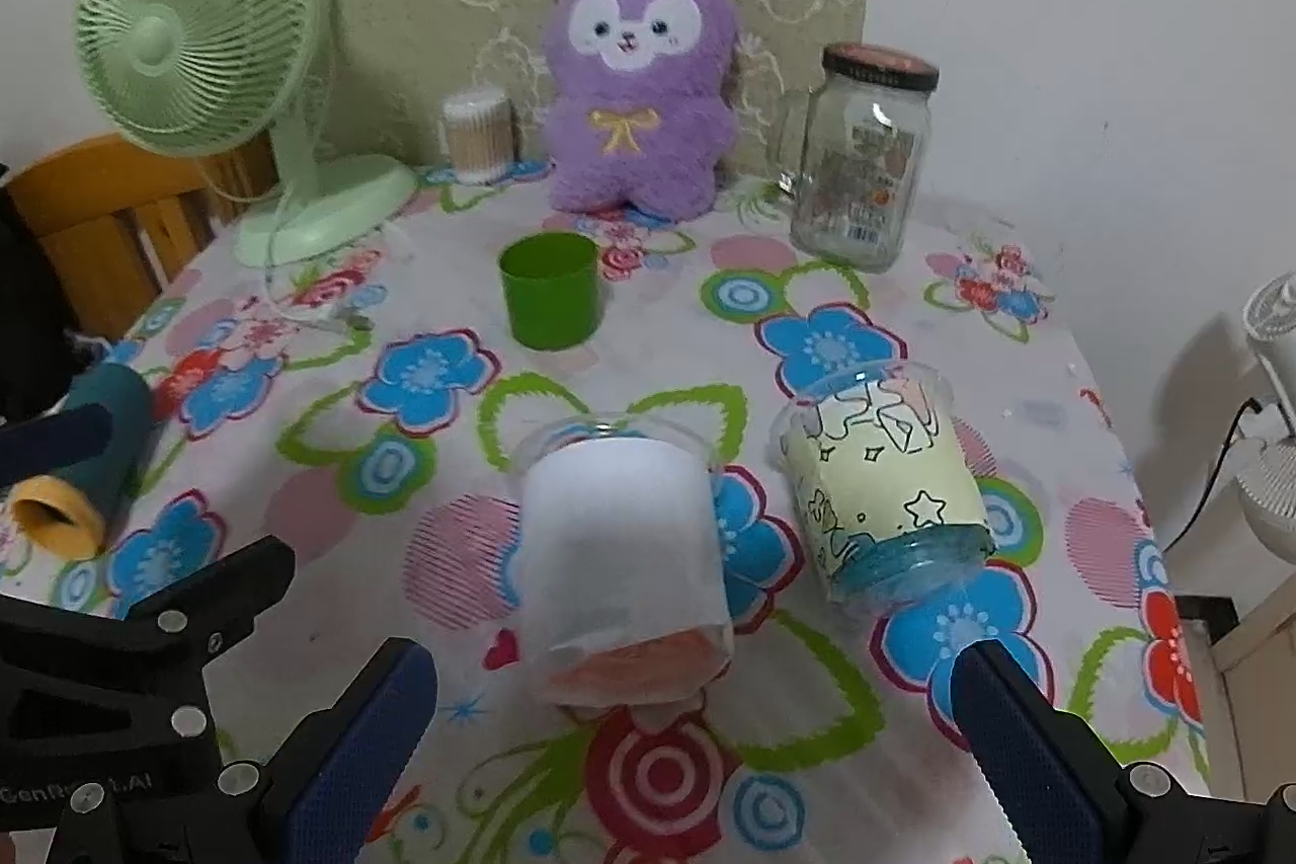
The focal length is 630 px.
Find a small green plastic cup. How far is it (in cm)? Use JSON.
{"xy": [536, 281], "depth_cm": 28.9}
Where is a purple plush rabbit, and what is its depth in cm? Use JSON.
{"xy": [643, 25], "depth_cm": 33.9}
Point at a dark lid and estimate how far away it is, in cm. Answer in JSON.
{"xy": [885, 66], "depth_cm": 28.8}
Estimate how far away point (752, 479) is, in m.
0.272
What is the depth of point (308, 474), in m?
0.262
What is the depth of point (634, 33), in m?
0.341
